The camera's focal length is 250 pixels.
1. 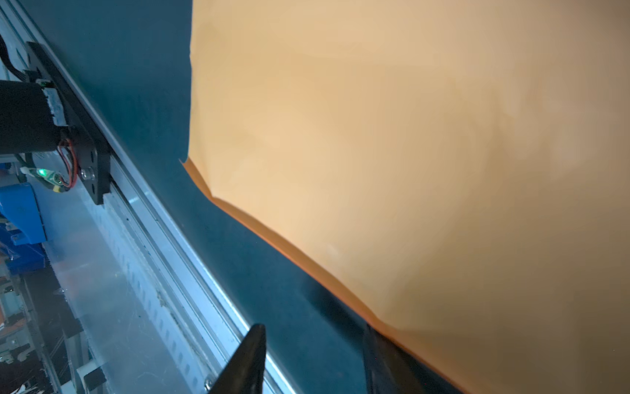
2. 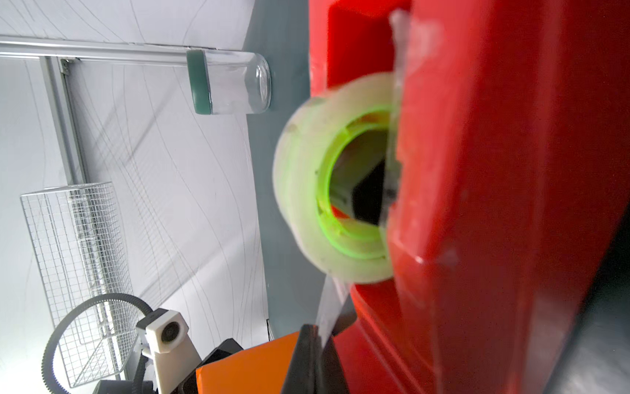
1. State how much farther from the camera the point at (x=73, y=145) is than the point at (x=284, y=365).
It's 327 mm deeper.
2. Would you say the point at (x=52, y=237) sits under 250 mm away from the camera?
No.
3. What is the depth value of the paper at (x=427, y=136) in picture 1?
65 mm from the camera.
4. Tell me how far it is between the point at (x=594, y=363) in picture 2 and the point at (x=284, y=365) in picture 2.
210 mm or so.
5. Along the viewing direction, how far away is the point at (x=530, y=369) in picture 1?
Close to 69 mm.
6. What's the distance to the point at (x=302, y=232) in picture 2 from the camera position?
About 63 mm from the camera.
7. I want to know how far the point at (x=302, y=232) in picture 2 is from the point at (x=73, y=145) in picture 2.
roughly 742 mm
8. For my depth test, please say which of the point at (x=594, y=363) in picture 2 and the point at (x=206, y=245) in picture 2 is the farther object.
The point at (x=206, y=245) in picture 2.
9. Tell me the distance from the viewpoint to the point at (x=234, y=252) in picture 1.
About 136 mm.
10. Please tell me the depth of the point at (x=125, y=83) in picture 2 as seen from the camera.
585 mm, roughly.
